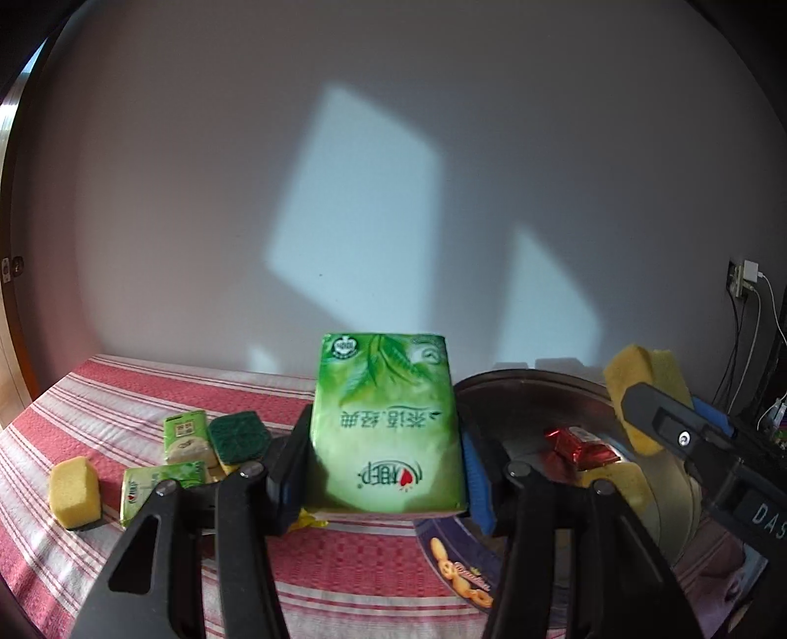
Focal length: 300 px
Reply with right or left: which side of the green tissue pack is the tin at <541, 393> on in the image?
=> Right.
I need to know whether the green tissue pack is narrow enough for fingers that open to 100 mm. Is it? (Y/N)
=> Y.
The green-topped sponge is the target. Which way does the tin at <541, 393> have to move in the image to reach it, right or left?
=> Left.
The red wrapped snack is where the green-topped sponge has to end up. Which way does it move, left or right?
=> Right.
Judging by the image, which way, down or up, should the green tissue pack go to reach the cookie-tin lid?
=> Down.
